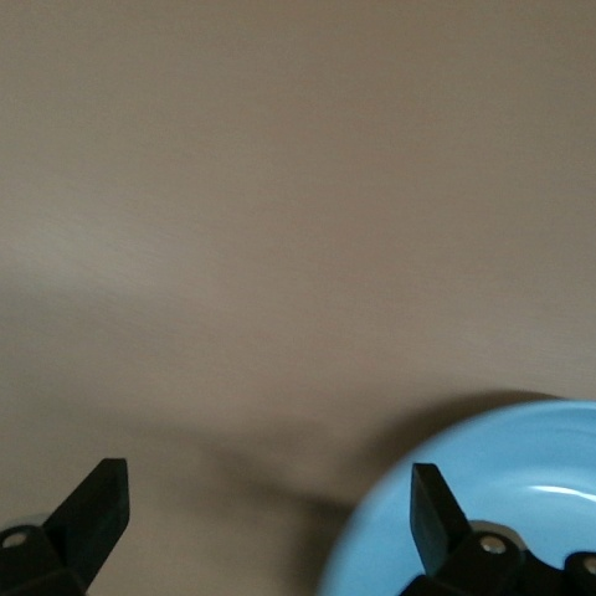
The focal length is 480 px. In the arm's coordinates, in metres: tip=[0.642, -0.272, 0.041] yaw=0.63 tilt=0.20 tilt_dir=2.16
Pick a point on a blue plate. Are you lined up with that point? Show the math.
Blue plate: at (579, 474)
Going straight down, the gripper lands at: (276, 457)
Offset right in the picture ~ 0.130 m
Offset up in the picture ~ -0.009 m
Picture right, in the arm's axes = (cos(yaw), sin(yaw)) = (cos(0.63), sin(0.63)) = (0.808, 0.589)
Picture up, in the arm's axes = (-sin(yaw), cos(yaw)) = (-0.589, 0.808)
Move = offset right * picture right + offset up * picture up = 0.130 * (0.808, 0.589) + (-0.009) * (-0.589, 0.808) = (0.110, 0.069) m
Target = tip + move = (0.642, -0.272) + (0.110, 0.069) = (0.752, -0.203) m
Length of the move = sqrt(0.110**2 + 0.069**2) = 0.130 m
Lined up (within 0.02 m)? 0.130 >= 0.02, so no
